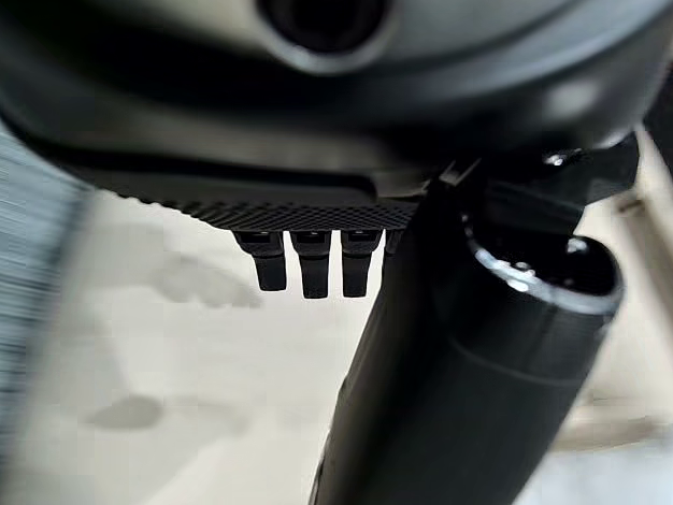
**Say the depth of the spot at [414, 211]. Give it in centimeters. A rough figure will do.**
8 centimeters from the camera.

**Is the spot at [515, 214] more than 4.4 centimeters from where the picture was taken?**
Yep

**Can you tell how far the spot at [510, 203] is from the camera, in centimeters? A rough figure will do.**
Around 6 centimeters.

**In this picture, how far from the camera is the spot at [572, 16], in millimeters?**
About 43 millimeters from the camera.

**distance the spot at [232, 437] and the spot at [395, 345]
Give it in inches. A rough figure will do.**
My estimate is 9 inches.

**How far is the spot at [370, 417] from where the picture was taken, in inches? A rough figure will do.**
I'd estimate 3 inches.

